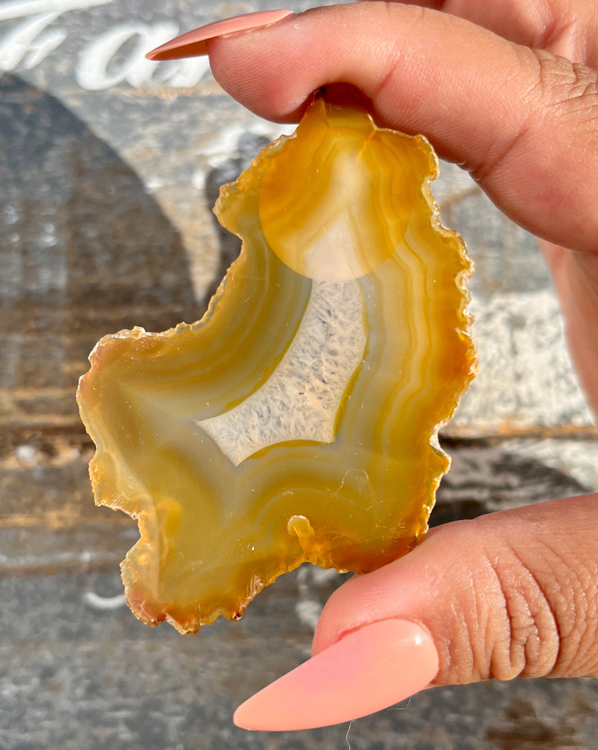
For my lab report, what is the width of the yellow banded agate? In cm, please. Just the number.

4.8

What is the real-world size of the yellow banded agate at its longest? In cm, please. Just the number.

7.1

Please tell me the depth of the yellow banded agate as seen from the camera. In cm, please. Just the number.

10.8

